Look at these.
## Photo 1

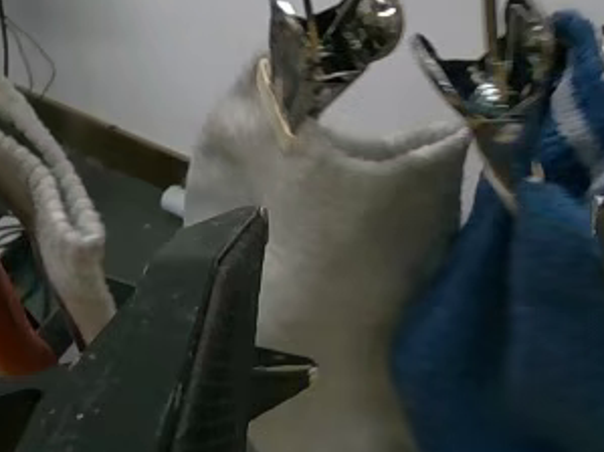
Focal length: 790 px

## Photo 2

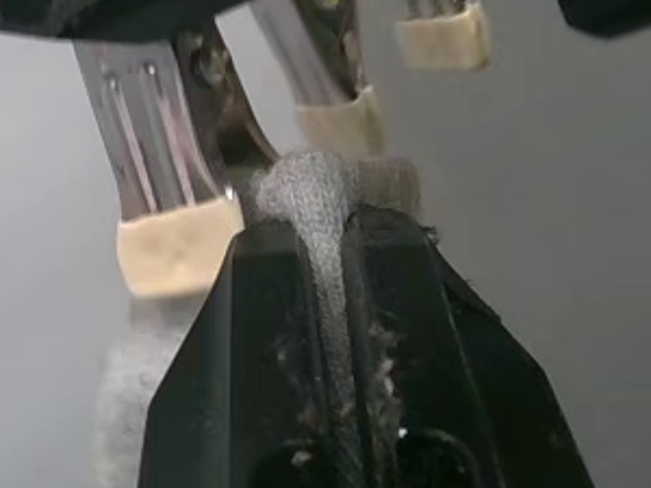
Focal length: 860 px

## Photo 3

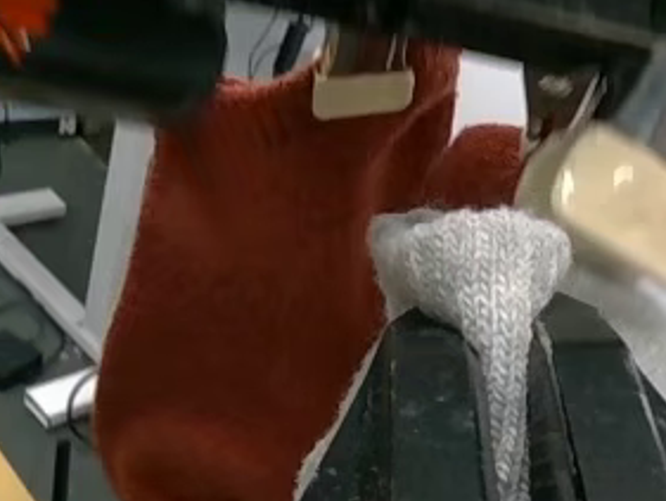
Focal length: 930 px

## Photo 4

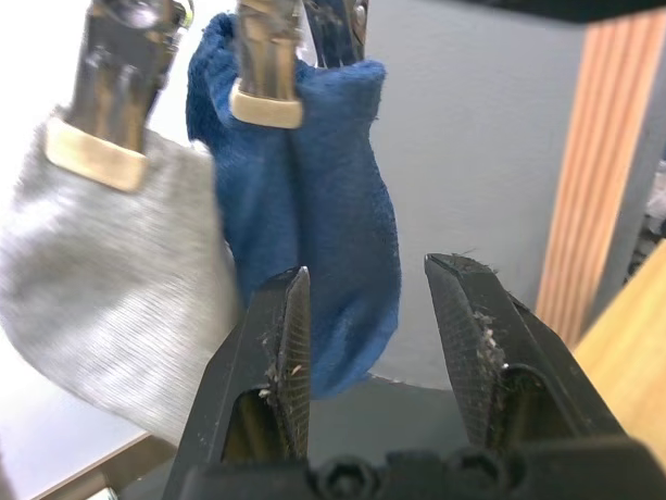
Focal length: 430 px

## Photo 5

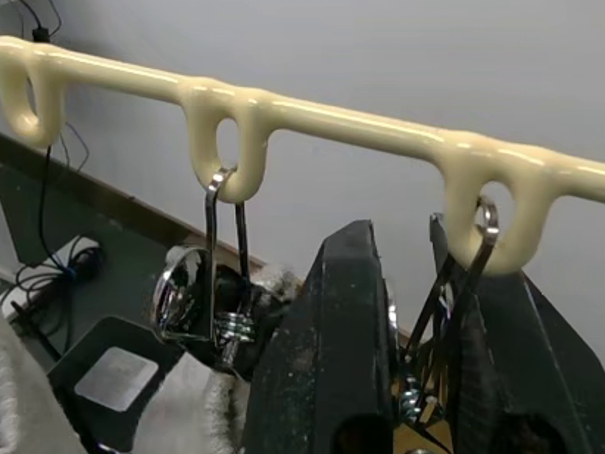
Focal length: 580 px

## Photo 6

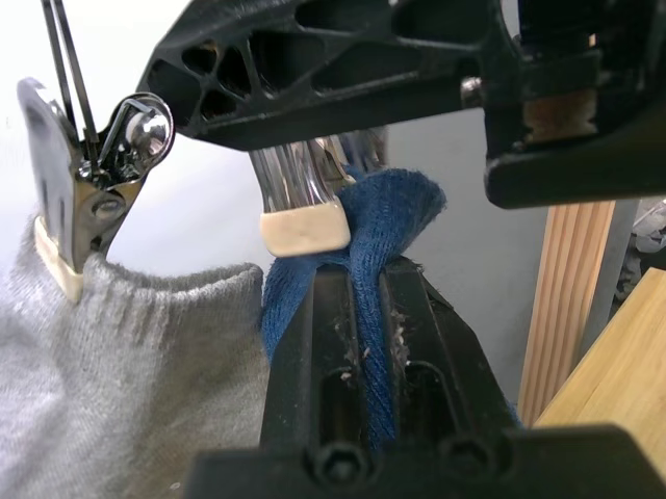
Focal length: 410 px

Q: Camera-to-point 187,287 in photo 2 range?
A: Somewhere near 4.4 inches.
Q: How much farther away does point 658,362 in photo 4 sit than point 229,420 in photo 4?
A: That's about 8.2 inches.
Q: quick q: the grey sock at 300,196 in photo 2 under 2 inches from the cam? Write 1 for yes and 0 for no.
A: 0
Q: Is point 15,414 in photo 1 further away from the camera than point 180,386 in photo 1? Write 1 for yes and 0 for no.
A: 1
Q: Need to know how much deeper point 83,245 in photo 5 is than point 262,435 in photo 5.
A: That's about 47.1 inches.
